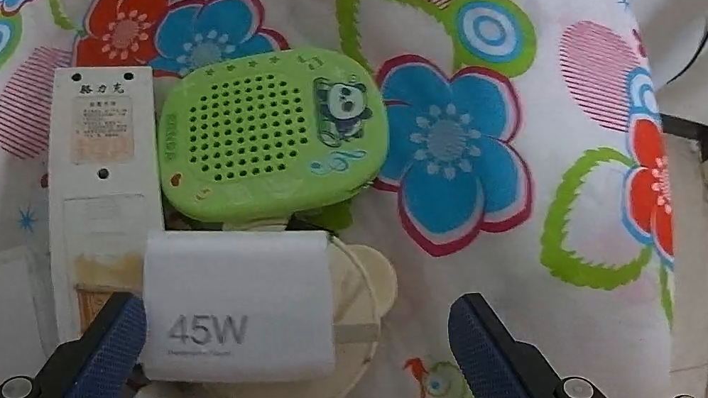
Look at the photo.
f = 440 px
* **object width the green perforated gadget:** 9.0 centimeters
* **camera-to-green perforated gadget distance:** 16.7 centimeters
